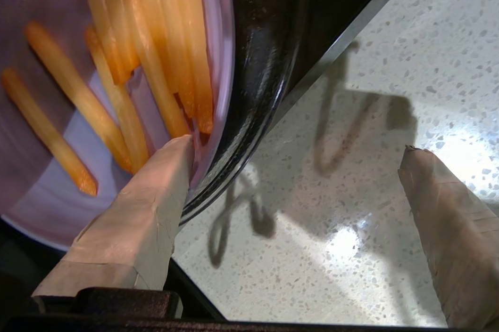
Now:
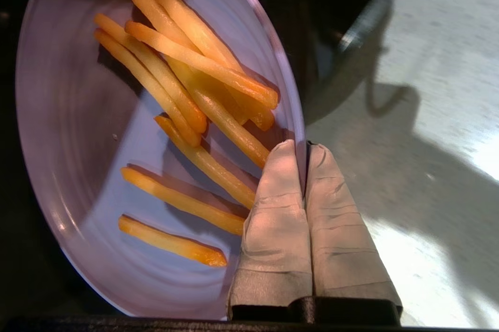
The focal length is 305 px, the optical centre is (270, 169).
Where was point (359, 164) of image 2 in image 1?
[363, 172]
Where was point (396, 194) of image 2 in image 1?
[407, 213]
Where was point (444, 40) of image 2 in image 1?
out of view
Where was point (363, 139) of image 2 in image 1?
[372, 140]
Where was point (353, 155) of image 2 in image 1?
[356, 160]
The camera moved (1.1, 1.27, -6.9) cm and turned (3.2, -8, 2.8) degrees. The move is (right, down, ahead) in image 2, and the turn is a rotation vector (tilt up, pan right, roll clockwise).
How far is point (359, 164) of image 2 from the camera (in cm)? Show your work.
Same point in image 1: (363, 172)
Lens distortion: small
Corrected for the turn = (363, 172) rotated by (-3.2, 8, -2.8) degrees = (413, 184)
Parallax in x = 413 − 359 = 54 px
Pixels from centre = 413 − 270 = 143 px
Depth = (focal length × move right − pixels from centre × move ahead) / parallax = (305 × 1.1 − 143 × (-6.9)) / 54 = (335.5 − (-986.7)) / 54 = 1322.2 / 54 = 24.5 cm
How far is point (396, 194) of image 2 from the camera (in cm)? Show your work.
Same point in image 1: (407, 213)
Lens distortion: small
Corrected for the turn = (407, 213) rotated by (-3.2, 8, -2.8) degrees = (466, 226)
Parallax in x = 466 − 396 = 70 px
Pixels from centre = 466 − 270 = 196 px
Depth = (focal length × move right − pixels from centre × move ahead) / parallax = (305 × 1.1 − 196 × (-6.9)) / 70 = (335.5 − (-1352.4)) / 70 = 1687.9 / 70 = 24.1 cm
